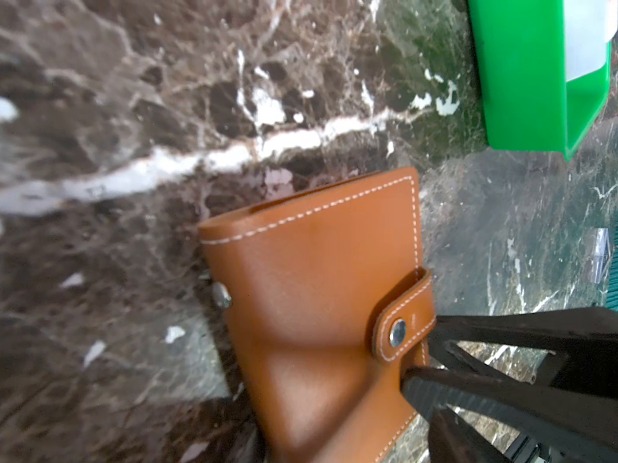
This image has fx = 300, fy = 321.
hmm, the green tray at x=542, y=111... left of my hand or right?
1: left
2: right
2

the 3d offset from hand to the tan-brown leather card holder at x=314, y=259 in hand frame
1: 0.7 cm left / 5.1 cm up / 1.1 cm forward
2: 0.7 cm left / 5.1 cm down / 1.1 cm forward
1

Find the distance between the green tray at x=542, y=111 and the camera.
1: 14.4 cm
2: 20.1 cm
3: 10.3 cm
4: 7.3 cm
1

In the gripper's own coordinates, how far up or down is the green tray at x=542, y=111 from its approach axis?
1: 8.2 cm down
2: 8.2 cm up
2

